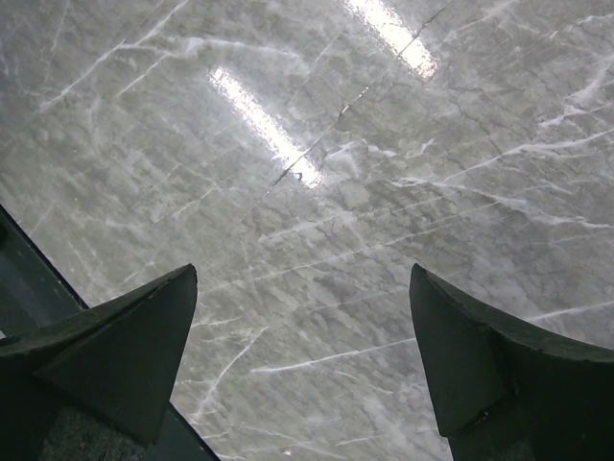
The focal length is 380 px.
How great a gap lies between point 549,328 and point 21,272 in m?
0.476

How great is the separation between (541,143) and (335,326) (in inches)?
7.23

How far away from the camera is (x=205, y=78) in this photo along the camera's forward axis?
273 millimetres

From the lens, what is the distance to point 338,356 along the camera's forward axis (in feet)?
0.964

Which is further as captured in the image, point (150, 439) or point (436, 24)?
point (436, 24)

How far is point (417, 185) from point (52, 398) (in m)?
0.218

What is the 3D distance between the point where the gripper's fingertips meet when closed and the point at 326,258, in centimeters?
12.8

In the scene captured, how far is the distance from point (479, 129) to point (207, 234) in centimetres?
21.2

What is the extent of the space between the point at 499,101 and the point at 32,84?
374 mm

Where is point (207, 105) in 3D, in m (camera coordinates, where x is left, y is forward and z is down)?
(0.079, 0.278, -0.091)

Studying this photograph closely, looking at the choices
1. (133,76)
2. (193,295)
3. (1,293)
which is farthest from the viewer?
(1,293)

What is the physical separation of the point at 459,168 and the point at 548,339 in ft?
0.561

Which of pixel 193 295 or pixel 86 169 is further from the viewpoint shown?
pixel 86 169

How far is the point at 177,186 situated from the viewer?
0.303 metres

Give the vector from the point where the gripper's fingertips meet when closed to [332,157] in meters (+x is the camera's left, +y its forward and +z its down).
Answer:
(-0.018, 0.109, -0.067)

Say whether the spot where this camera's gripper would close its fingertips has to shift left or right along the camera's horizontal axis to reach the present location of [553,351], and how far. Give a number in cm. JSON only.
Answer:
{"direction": "right", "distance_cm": 4.9}

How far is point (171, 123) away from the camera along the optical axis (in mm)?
291

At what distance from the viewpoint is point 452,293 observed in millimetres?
113

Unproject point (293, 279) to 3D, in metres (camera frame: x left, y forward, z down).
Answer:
(0.016, 0.290, 0.039)

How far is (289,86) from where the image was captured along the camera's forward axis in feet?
0.838

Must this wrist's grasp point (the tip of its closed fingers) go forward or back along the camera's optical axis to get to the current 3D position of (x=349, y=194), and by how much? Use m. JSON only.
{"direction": "forward", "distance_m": 0.111}

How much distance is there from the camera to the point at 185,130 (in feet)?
0.945

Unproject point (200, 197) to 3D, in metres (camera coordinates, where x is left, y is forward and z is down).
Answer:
(0.091, 0.298, -0.025)

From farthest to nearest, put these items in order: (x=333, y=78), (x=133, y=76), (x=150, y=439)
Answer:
1. (x=133, y=76)
2. (x=333, y=78)
3. (x=150, y=439)

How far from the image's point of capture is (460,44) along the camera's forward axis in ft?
0.714

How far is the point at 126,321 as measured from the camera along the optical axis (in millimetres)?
95

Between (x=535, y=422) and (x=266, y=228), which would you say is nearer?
(x=535, y=422)
